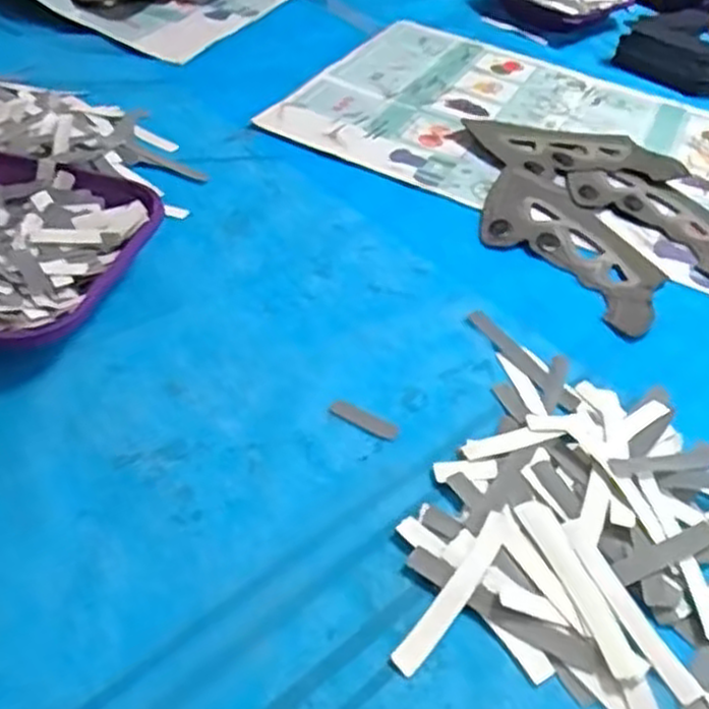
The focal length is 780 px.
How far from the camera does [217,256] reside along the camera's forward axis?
1.988 ft

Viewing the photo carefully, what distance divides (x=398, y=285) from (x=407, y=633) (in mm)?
280

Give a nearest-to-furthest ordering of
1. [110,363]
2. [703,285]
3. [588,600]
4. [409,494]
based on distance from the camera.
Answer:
[588,600] < [409,494] < [110,363] < [703,285]

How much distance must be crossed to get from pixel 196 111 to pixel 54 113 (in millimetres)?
141

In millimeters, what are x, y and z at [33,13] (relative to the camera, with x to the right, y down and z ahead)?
(-378, -401, 892)

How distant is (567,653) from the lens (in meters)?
0.40

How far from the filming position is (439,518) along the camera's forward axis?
0.45 m

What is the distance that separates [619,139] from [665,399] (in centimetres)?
38.0

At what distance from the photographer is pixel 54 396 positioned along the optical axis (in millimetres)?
485

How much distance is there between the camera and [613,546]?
17.53 inches

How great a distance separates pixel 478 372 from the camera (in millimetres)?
546

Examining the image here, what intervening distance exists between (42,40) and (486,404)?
64.8 centimetres

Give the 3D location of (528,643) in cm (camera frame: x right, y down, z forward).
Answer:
(8.9, 14.8, 40.7)

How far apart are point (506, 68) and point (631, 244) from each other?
370mm

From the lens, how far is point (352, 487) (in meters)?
0.47

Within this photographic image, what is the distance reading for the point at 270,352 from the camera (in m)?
0.54

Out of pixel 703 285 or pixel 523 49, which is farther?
pixel 523 49

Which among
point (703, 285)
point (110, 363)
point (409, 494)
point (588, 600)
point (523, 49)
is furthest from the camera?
point (523, 49)

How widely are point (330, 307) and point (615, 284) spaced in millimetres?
238

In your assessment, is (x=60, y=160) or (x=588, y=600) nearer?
(x=588, y=600)

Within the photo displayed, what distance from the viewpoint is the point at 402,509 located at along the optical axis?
45.6 cm

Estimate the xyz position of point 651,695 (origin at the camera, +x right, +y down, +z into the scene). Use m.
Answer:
(0.145, 0.165, 0.387)

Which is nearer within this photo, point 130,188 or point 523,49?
point 130,188
